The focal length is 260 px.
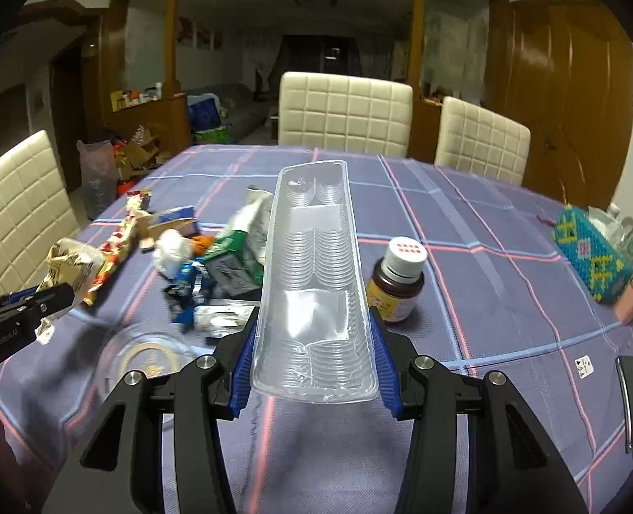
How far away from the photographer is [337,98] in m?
0.64

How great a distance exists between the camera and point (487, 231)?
1.150ft

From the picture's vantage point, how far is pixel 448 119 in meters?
0.63

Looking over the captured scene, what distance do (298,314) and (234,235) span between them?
109 millimetres

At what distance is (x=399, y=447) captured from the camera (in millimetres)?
128

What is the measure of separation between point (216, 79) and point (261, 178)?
4809 mm

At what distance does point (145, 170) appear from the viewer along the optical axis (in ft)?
6.09

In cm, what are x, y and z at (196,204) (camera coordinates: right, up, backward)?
(-18.2, 7.9, -35.0)

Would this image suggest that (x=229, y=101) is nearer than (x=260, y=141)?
No

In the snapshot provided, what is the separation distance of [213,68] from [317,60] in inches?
95.59

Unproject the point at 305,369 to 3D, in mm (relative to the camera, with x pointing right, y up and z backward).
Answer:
(-5, -50, -105)

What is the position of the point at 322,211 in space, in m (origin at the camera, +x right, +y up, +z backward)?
(0.004, 0.032, -0.179)

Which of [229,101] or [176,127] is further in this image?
[229,101]

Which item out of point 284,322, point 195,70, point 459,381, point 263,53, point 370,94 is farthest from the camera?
point 263,53

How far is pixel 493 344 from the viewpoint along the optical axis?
0.626 ft

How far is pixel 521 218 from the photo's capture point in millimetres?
409

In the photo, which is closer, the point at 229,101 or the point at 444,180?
the point at 444,180

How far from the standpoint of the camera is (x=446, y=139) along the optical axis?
66.0 cm

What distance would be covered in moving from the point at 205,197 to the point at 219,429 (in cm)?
33.5

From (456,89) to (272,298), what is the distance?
256.8 centimetres

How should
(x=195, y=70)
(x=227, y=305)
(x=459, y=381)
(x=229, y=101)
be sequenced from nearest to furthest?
(x=459, y=381) → (x=227, y=305) → (x=195, y=70) → (x=229, y=101)

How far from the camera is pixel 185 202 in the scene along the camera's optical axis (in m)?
0.35

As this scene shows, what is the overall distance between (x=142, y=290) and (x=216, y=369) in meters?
0.20
